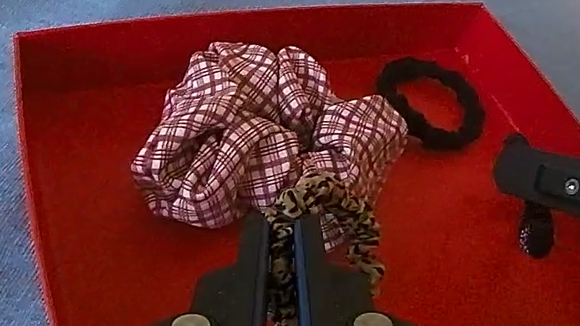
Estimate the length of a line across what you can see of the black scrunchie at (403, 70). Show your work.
Actual size ~ 5.4 cm
Edges: (401, 58), (467, 144)
Apparent size = sqrt((467 - 401)**2 + (144 - 58)**2) = 108 px
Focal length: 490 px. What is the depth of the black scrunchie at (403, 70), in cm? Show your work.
Depth = focal length * actual size / apparent size = 490 * 5.4 / 108 = 24.5 cm
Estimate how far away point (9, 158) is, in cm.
15.7
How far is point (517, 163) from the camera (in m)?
0.161
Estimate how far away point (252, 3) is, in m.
0.251
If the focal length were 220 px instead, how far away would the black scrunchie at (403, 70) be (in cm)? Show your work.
Depth = focal length * actual size / apparent size = 220 * 5.4 / 108 = 11.0 cm
